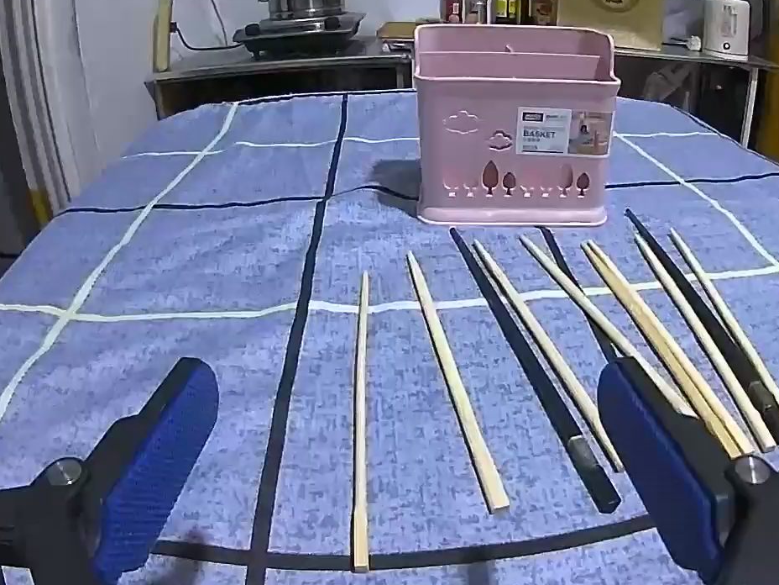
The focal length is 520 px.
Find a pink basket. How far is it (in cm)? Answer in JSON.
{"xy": [515, 102], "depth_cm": 34.3}
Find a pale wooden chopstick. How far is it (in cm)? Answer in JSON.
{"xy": [716, 300], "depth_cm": 27.4}
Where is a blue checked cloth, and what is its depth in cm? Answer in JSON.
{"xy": [227, 239], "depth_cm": 36.2}
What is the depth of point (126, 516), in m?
0.06
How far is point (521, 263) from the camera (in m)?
0.33
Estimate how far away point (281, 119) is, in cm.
63.6
